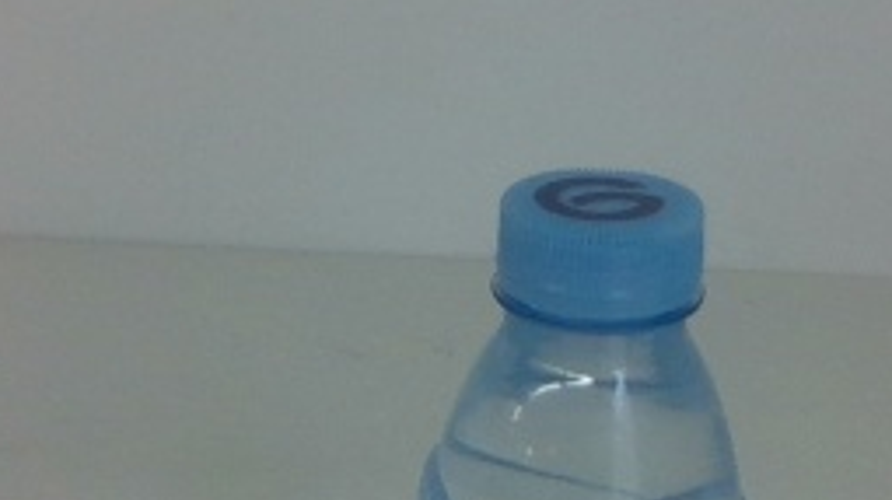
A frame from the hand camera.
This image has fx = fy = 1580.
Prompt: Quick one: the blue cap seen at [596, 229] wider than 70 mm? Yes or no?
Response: No.

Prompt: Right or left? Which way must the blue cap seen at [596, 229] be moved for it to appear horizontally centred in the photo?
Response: left

